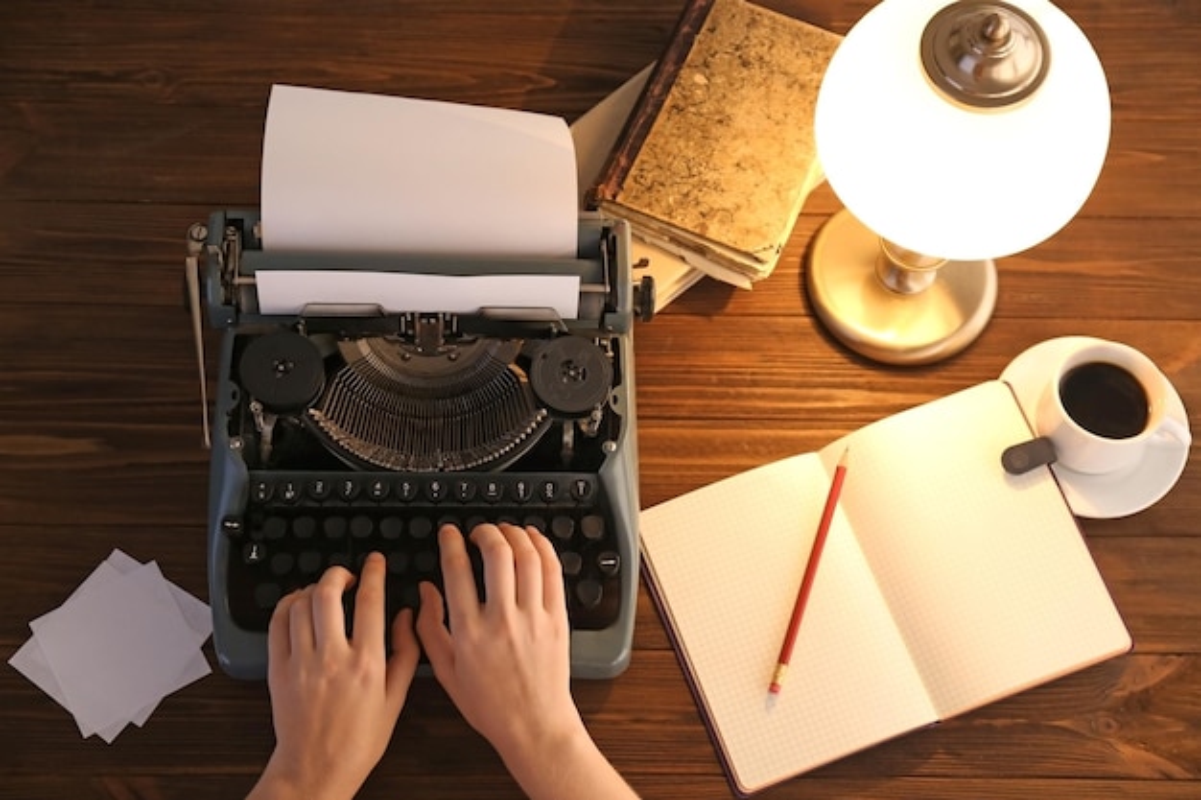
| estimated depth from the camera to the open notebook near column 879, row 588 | 59 inches |
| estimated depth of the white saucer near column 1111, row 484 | 60 inches |
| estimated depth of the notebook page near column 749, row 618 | 58 inches |
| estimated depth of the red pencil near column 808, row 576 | 58 inches |
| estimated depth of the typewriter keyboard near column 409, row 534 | 56 inches |
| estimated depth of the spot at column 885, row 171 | 53 inches |
